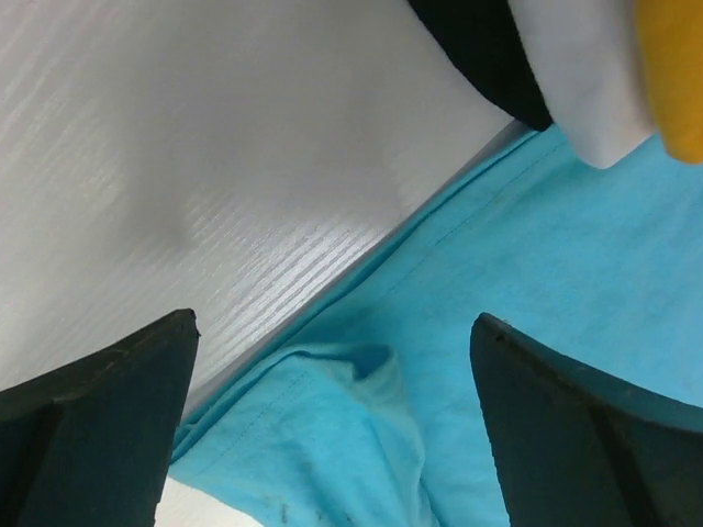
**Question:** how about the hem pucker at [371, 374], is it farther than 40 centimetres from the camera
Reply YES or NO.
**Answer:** NO.

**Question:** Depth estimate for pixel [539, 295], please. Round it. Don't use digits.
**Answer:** Twenty-one centimetres.

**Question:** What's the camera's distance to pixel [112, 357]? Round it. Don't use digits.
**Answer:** Ten centimetres.

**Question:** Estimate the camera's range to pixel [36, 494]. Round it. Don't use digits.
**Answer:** Seven centimetres.

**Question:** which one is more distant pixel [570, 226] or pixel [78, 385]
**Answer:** Pixel [570, 226].

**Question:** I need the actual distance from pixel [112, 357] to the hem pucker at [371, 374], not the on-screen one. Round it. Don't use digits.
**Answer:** Thirteen centimetres.

